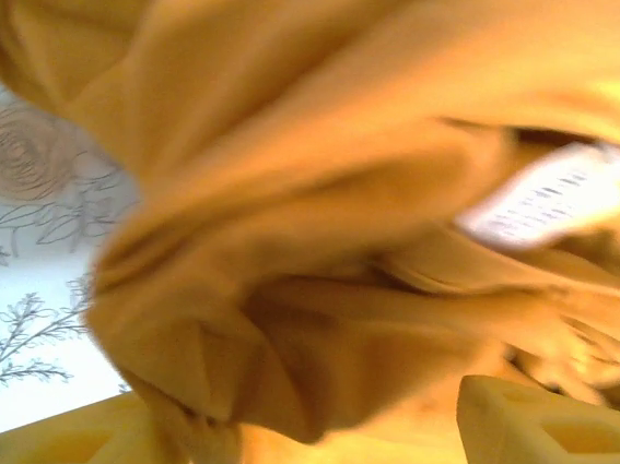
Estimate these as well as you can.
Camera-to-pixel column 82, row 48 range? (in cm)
15.6 cm.
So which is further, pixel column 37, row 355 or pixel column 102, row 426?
Pixel column 37, row 355.
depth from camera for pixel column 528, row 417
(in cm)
The depth is 6.9 cm.
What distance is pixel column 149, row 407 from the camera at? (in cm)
Estimated at 7.7 cm.
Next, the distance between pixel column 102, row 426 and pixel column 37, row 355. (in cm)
Estimated: 12.3 cm.
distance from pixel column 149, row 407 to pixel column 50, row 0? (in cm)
About 15.6 cm apart.
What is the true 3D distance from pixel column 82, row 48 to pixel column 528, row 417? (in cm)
About 17.7 cm apart.
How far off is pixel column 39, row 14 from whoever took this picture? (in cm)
Approximately 15.6 cm.
